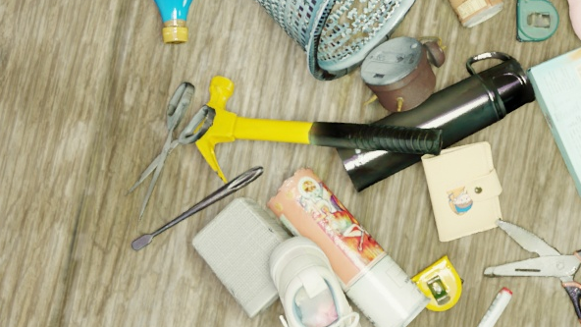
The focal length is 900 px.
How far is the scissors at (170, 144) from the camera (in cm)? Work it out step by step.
Opposite edges: (212, 109), (139, 212)
Physical span parallel to the image plane ~ 15.1 cm
Span in the image = sqrt((212 - 139)**2 + (212 - 109)**2) = 126 px
Distance = focal length * physical span / span in the image = 900 * 15.1 / 126 = 107.9 cm
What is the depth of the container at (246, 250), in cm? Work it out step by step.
Opposite edges: (214, 217), (277, 298)
Physical span parallel to the image plane ~ 12.0 cm
Span in the image = sqrt((277 - 214)**2 + (298 - 217)**2) = 103 px
Distance = focal length * physical span / span in the image = 900 * 12.0 / 103 = 104.9 cm
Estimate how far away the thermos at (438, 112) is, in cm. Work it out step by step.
Opposite edges: (342, 166), (522, 67)
Physical span parallel to the image plane ~ 24.8 cm
Span in the image = sqrt((522 - 342)**2 + (166 - 67)**2) = 205 px
Distance = focal length * physical span / span in the image = 900 * 24.8 / 205 = 108.9 cm
